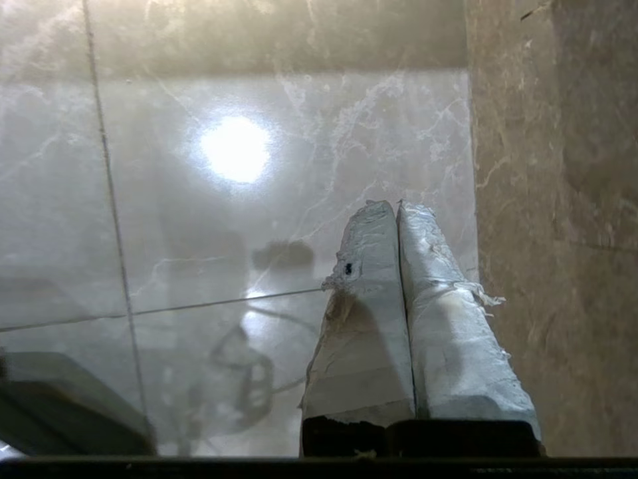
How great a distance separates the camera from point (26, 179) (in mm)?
618

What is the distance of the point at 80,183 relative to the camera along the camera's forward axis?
24.73 inches

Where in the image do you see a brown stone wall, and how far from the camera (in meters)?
(627, 199), 0.412 meters

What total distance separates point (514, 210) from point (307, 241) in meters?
0.319

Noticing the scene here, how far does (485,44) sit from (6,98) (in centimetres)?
68.0

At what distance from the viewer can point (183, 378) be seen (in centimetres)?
67.5

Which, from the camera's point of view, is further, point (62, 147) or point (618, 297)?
point (62, 147)

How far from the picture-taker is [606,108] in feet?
1.397

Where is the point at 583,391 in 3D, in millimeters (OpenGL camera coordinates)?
(338, -194, -512)

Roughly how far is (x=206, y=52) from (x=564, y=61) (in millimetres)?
482

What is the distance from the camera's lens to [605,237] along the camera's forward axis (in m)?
0.448

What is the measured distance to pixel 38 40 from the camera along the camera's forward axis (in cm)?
60.4

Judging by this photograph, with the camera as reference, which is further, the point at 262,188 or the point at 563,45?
the point at 262,188

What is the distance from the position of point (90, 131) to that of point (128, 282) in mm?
219

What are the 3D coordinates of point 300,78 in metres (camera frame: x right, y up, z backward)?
(-0.027, 0.246, -0.658)

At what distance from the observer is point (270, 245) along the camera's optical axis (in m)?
0.675

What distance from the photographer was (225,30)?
637mm
